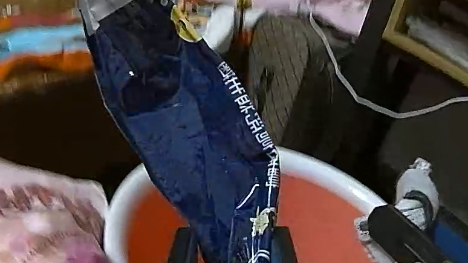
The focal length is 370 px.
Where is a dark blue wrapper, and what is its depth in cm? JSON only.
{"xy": [176, 121], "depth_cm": 12.3}
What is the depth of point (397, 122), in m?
1.00
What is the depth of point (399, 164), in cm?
102.0
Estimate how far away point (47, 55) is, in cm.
56.6
